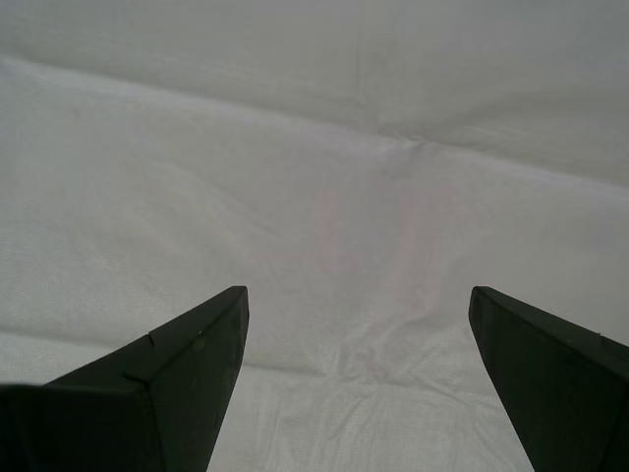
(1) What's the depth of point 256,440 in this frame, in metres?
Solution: Seen from the camera, point 256,440 lies at a depth of 0.272 m.
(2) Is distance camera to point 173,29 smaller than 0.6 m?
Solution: yes
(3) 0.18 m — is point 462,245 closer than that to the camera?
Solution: no
